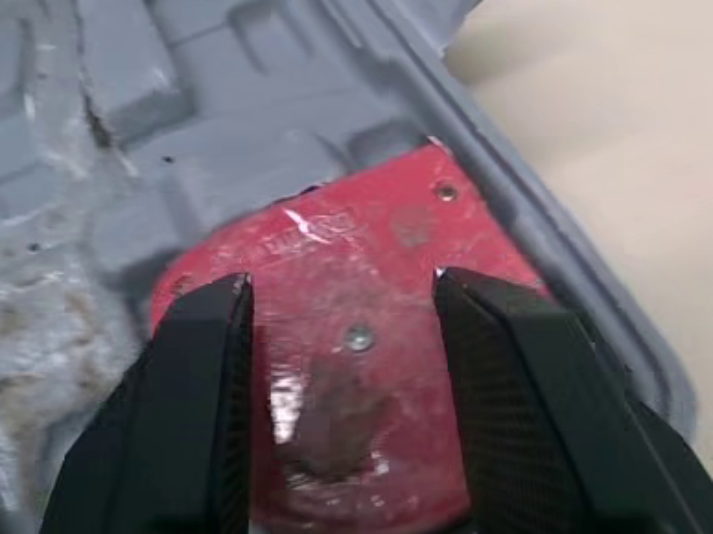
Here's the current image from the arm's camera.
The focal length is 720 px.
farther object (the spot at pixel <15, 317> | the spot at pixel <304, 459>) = The spot at pixel <15, 317>
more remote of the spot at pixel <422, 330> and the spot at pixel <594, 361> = The spot at pixel <422, 330>
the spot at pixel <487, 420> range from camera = 85 mm
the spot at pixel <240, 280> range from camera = 99 mm
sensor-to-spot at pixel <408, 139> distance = 141 mm
